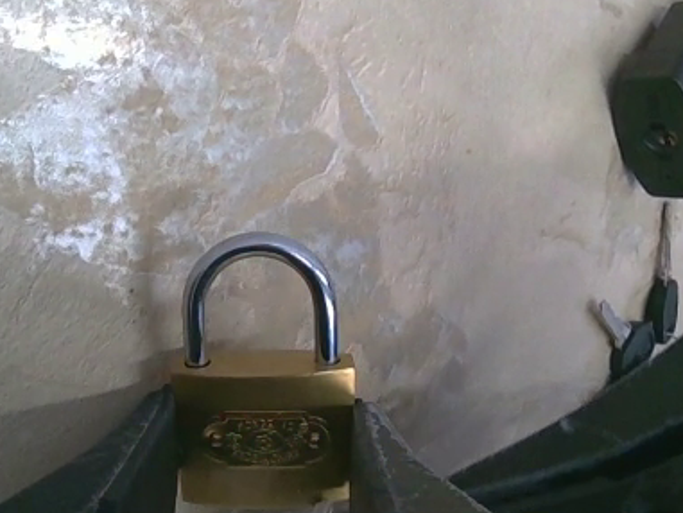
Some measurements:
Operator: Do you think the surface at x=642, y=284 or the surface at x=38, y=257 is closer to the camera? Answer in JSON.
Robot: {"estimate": "surface at x=38, y=257"}
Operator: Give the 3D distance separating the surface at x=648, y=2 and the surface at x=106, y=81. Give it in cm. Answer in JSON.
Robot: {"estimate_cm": 21.7}
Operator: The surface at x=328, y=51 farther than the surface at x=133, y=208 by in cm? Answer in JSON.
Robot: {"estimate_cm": 2.8}
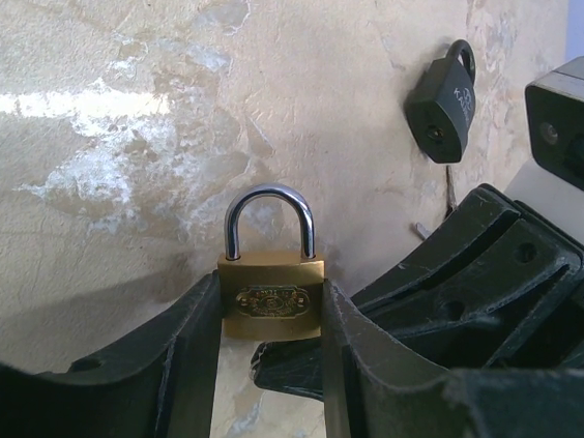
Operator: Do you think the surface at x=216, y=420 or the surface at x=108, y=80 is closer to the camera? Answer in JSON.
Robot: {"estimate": "surface at x=108, y=80"}
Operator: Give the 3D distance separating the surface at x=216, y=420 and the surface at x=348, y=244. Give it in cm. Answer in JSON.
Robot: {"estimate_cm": 11.8}
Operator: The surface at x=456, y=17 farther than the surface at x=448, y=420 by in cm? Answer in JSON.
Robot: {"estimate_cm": 26.7}
